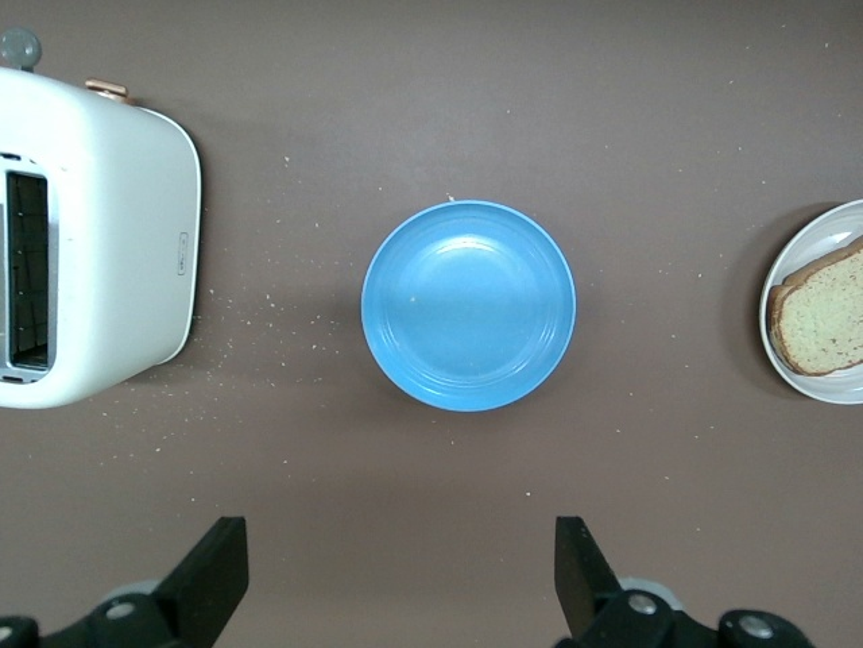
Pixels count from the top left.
To tap the toaster on the edge nearest to the gripper, which edge should the gripper aim for, right or left as seen by the camera?
right

After giving the photo a quarter turn to the left, is the gripper below or above the toaster?
above

